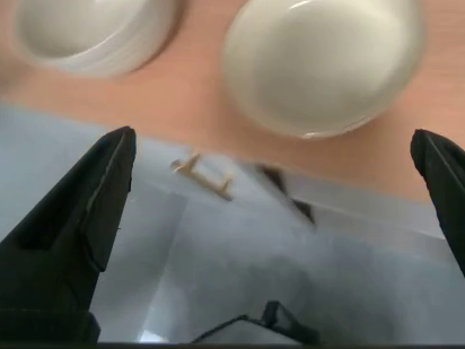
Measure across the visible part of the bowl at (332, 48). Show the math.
Real size: about 14.8 cm
Edge pixels: (223, 64), (425, 36)
Size in pixels = sqrt((425 - 223)^2 + (64 - 36)^2) = 204 px
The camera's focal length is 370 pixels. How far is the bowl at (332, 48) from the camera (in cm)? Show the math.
Depth = focal length * real size / size in pixels = 370 * 14.8 / 204 = 26.8 cm
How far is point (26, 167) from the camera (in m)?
0.644
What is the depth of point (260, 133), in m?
0.276
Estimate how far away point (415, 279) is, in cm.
88.9
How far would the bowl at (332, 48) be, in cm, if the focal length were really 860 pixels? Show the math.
Depth = focal length * real size / size in pixels = 860 * 14.8 / 204 = 62.4 cm
